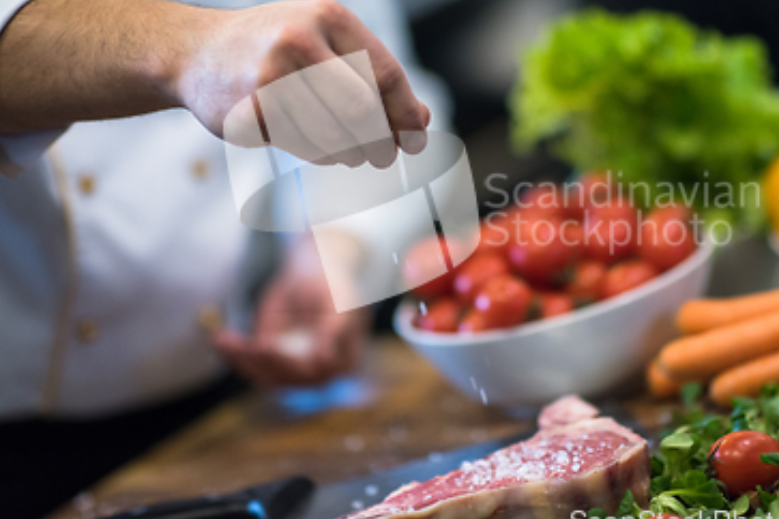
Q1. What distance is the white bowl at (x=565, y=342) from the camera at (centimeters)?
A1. 75

